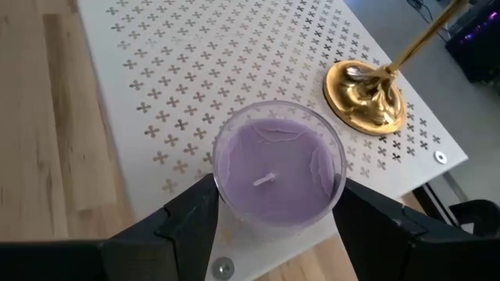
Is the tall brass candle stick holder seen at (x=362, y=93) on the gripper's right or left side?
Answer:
right
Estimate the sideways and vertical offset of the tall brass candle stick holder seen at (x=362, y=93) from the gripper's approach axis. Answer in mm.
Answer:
64 millimetres to the right, 25 millimetres up
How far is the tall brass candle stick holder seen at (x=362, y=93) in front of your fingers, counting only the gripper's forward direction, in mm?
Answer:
82 millimetres
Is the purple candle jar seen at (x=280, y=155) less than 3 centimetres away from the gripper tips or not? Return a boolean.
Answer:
true
